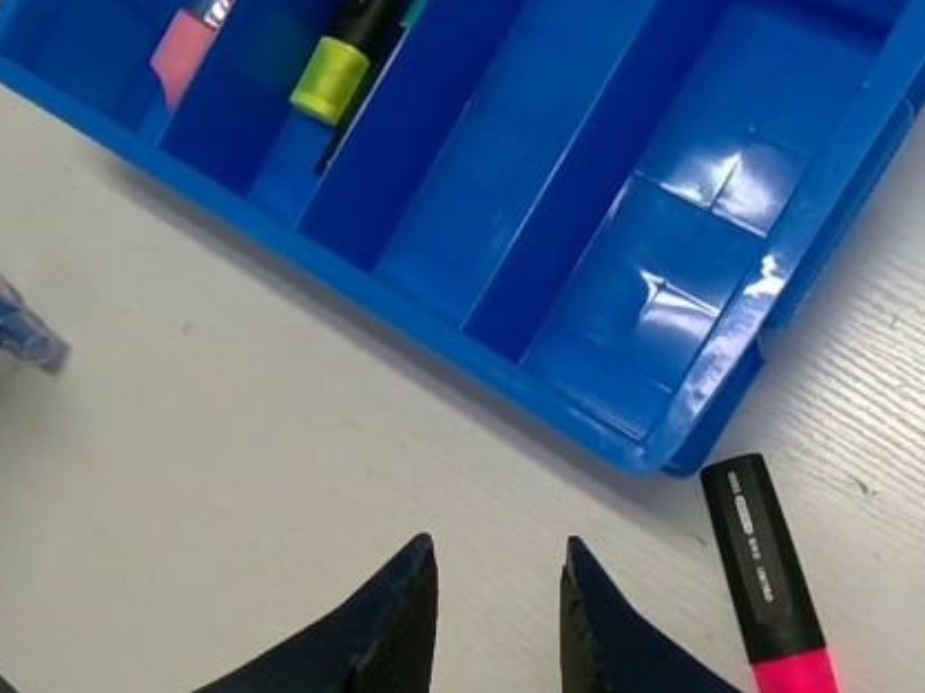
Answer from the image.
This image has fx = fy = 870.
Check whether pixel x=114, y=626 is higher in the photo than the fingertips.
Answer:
No.
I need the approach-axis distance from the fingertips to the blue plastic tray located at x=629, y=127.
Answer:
Still 222 millimetres.
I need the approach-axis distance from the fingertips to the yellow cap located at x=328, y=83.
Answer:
Still 286 millimetres.
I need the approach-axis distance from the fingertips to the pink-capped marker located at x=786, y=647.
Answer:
Still 58 millimetres.
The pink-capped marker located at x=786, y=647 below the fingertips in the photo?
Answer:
Yes.
